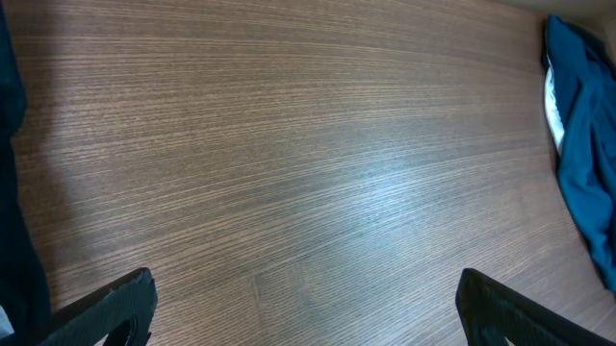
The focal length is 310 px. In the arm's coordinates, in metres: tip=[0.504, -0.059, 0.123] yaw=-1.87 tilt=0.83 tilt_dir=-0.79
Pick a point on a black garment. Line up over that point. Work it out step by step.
Black garment: pixel (24, 291)
Where the gripper would land: (215, 267)
Error right in the image ≈ -0.095 m
Error up in the image ≈ -0.011 m
Image right, in the arm's axes = (cos(yaw), sin(yaw)) = (cos(-1.87), sin(-1.87)) = (-0.295, -0.956)
Image up, in the arm's axes = (-sin(yaw), cos(yaw)) = (0.956, -0.295)
Move = error right × image right + error up × image up = -0.095 × (-0.295, -0.956) + (-0.011) × (0.956, -0.295) = (0.018, 0.094) m
New position = tip + move = (0.504, -0.059) + (0.018, 0.094) = (0.522, 0.035) m
Distance to move = √(0.018² + 0.094²) = 0.096 m
Lined up to begin with (within 0.02 m)? 0.096 ≥ 0.02, so no
